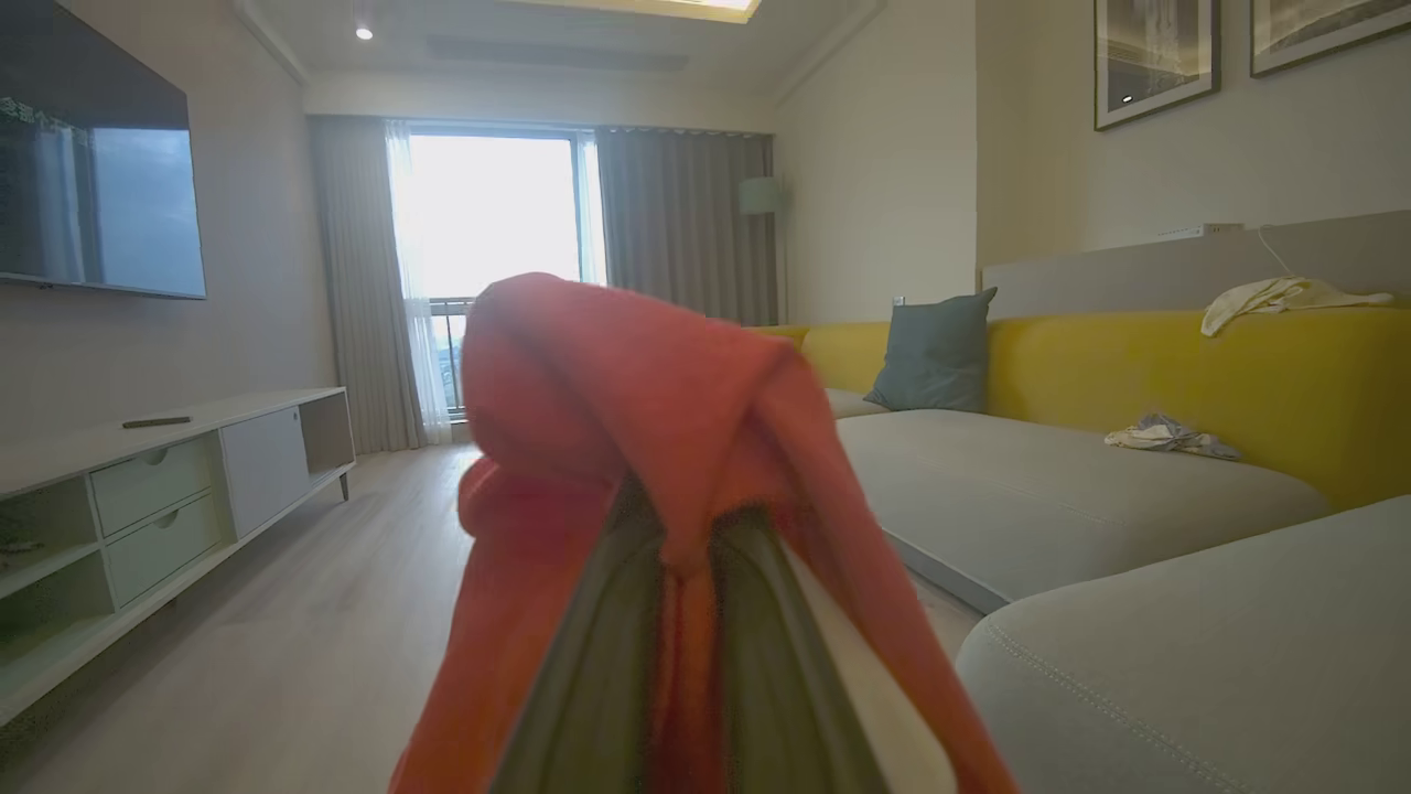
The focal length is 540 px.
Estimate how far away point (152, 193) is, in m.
1.504
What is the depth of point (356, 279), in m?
3.075
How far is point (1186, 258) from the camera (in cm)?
143.6
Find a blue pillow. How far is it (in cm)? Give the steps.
Location: (933, 376)
Endpoints: (887, 344), (988, 353)
Span in the image = √((988 − 887)² + (353 − 344)²) = 101 px
Physical span ≈ 37.3 cm
Distance from the camera = focal length × physical span / span in the image = 540 × 37.3 / 101 = 199.4 cm
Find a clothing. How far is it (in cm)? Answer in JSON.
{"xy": [1291, 293], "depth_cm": 111.4}
